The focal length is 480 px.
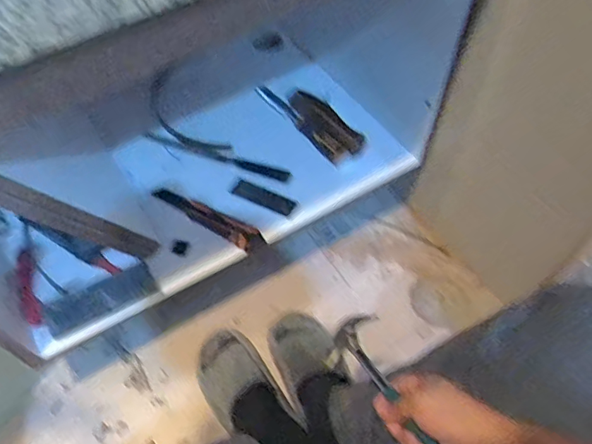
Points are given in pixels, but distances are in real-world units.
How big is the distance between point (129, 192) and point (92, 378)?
355mm

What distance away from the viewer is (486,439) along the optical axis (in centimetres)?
44.6

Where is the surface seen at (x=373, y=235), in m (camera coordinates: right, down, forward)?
(0.165, 0.031, 1.044)

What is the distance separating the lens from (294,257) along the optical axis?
103.8 cm

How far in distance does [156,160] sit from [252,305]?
13.76 inches

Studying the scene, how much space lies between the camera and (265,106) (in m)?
1.019

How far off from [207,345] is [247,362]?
0.097m

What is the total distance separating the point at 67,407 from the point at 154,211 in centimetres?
38.9

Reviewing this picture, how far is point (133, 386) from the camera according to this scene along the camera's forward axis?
86.4cm

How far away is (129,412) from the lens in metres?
0.840

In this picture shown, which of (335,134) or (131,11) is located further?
(335,134)

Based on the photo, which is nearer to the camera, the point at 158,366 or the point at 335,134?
the point at 158,366

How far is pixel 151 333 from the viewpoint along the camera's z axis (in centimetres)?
91.2

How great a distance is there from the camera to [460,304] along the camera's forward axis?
951 mm

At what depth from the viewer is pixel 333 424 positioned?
28.11 inches

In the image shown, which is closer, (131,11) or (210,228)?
(131,11)

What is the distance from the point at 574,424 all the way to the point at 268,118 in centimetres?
74.4

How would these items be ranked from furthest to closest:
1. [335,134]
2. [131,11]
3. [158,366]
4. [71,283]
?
[335,134]
[158,366]
[71,283]
[131,11]

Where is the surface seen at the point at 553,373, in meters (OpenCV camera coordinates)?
(0.271, 0.160, 0.514)

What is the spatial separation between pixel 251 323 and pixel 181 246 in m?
0.222

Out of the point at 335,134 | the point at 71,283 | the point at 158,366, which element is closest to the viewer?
the point at 71,283

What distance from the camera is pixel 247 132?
1001mm

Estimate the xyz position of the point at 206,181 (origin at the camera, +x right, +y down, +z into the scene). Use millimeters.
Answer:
(-173, -78, 929)
